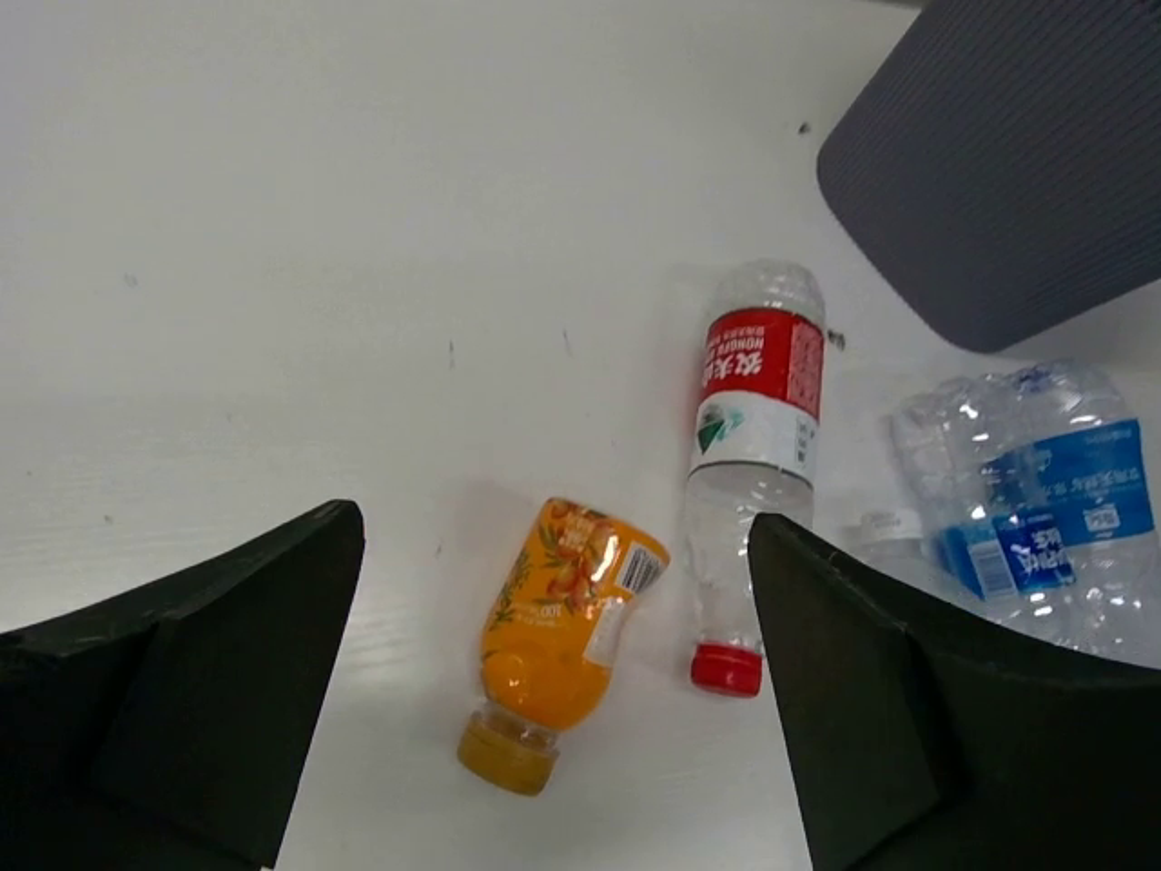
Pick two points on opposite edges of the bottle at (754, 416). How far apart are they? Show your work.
Real size ≈ 22.6 cm
Opposite edges: (735, 696), (766, 260)
Size in pixels = √((766 − 735)² + (696 − 260)²) = 437 px
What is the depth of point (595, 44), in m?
0.48
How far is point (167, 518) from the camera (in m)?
0.30
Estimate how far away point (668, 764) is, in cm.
33.4
